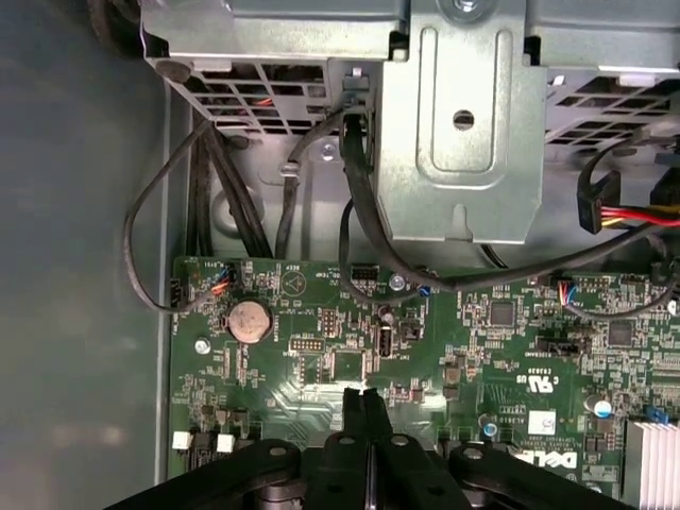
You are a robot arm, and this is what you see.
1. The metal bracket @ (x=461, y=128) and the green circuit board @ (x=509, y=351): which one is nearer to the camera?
The metal bracket
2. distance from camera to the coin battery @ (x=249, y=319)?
20.4cm
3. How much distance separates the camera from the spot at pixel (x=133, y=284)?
17.0cm
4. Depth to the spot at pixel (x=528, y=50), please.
12.7cm
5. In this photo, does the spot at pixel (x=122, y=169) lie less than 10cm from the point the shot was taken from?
No
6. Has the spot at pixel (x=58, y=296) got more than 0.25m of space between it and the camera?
No
